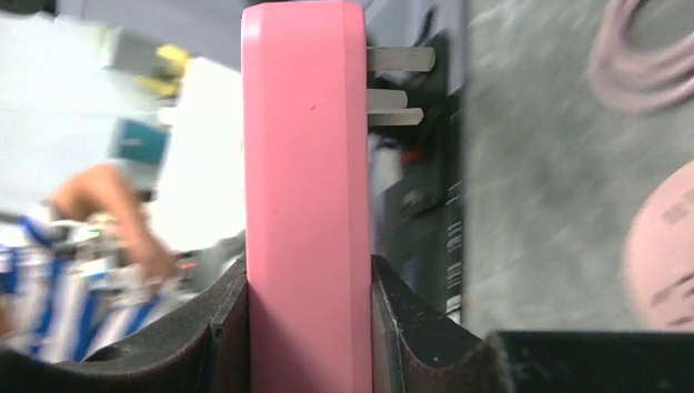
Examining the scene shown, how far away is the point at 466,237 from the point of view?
15.93 inches

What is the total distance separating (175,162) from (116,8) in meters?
2.322

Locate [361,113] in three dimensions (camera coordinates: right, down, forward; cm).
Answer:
(0.3, -2.0, 11.5)

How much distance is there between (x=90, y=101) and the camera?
9.485 feet

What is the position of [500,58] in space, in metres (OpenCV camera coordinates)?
(0.134, -0.121, 0.425)

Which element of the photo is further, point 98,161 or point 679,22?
point 98,161

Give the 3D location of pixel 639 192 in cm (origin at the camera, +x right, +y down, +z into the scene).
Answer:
(16.7, -0.2, 27.8)

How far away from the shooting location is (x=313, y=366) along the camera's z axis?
11.3 centimetres

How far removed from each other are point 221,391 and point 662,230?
0.741 ft

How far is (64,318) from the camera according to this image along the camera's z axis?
0.999m

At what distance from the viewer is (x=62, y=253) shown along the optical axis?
1029mm

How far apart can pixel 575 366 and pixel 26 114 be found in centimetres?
332.2

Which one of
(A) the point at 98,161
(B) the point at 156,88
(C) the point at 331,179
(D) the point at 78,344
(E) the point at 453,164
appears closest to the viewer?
(C) the point at 331,179

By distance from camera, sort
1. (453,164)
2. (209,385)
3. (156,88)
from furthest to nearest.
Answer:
1. (156,88)
2. (453,164)
3. (209,385)

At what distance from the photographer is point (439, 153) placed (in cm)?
46.1

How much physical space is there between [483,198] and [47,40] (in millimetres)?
3270

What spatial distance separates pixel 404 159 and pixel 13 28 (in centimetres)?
320.8

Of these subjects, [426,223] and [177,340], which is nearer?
[177,340]

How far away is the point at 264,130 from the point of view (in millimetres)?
113

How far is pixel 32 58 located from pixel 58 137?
507mm

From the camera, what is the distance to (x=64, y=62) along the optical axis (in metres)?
2.880

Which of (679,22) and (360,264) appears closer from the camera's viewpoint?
(360,264)

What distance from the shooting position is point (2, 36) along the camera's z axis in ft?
9.094
